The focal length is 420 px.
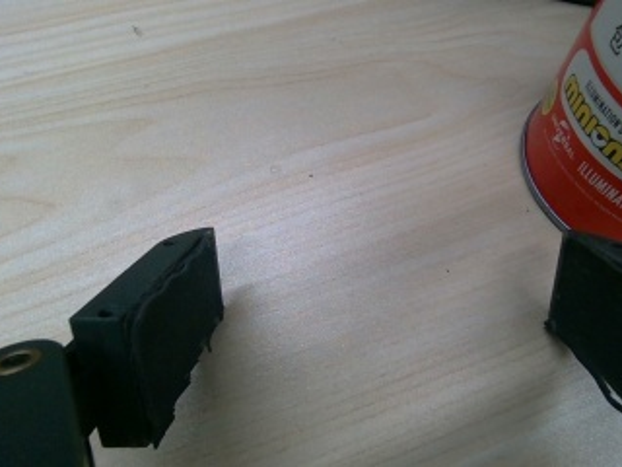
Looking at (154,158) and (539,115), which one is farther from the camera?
(154,158)

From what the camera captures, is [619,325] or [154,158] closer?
[619,325]

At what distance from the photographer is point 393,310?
10.5cm

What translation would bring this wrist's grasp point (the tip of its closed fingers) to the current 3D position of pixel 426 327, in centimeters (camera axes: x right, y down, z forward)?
(0.8, 1.6, -1.0)

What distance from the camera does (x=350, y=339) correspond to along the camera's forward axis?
10.3 cm

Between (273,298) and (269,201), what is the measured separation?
0.097 ft

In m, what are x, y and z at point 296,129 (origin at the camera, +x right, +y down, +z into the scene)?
(-0.004, -0.033, 0.136)

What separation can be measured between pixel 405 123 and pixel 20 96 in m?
0.129

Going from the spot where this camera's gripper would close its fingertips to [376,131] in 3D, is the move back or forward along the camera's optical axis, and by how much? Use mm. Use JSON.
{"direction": "forward", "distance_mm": 21}

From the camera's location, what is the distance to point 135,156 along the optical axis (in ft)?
0.444

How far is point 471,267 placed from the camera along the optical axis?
10.9 cm

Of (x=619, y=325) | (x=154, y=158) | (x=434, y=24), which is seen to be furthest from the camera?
(x=434, y=24)

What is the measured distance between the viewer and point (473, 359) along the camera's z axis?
0.098 meters

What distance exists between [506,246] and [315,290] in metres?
0.053

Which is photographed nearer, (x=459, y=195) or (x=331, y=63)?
(x=459, y=195)

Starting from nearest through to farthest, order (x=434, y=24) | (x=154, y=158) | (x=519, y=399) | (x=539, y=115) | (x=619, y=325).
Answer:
(x=619, y=325) → (x=519, y=399) → (x=539, y=115) → (x=154, y=158) → (x=434, y=24)

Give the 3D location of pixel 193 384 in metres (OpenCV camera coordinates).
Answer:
(-0.027, 0.035, 0.101)

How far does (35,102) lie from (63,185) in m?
0.039

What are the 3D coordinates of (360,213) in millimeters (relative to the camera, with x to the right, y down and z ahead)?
(14, -6, 120)

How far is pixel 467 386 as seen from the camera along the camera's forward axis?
0.095 m

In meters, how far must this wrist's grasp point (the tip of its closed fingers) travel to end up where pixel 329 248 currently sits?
0.016

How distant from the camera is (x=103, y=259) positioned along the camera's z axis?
0.119 meters

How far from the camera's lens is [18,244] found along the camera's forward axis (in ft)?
0.405

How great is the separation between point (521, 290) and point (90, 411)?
0.096m

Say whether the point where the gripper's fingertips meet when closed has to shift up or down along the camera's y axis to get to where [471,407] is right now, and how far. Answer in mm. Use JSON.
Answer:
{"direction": "down", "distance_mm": 32}

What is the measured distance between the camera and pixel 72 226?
4.91 inches

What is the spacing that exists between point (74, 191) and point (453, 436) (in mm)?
122
